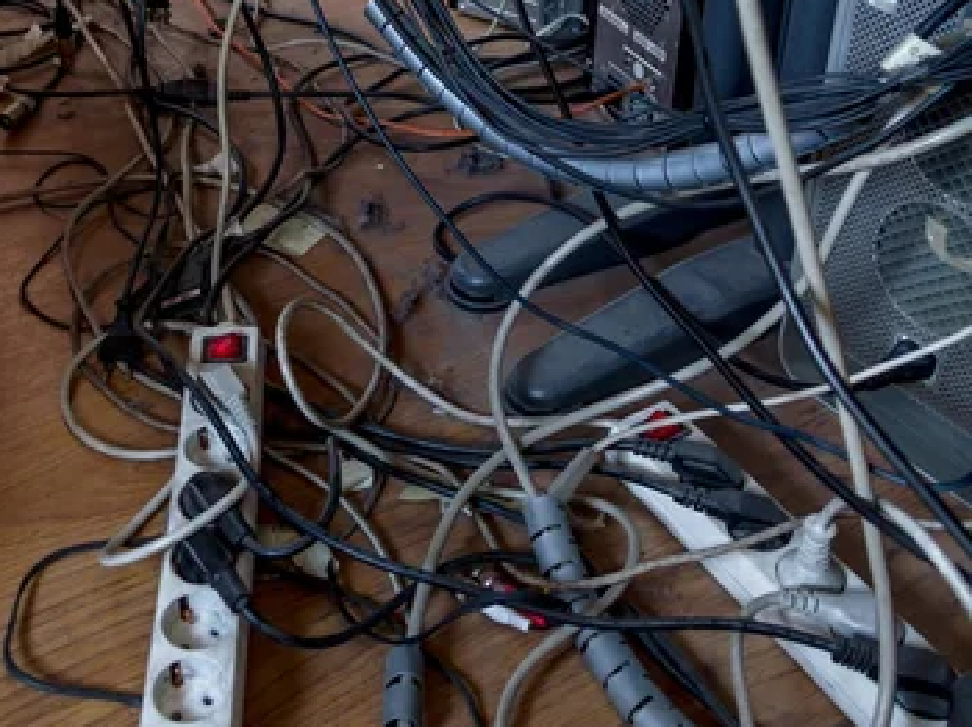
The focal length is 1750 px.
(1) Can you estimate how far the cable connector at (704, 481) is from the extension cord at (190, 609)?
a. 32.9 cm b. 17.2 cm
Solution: a
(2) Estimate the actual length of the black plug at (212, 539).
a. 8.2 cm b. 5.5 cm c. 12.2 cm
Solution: a
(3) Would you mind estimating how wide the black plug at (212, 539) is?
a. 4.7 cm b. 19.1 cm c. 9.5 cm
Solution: a
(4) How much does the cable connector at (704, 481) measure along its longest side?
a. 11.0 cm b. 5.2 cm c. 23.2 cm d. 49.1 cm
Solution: a
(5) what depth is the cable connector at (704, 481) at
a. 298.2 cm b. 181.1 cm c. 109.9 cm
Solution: c
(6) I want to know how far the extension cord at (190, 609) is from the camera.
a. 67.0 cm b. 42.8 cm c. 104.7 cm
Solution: c
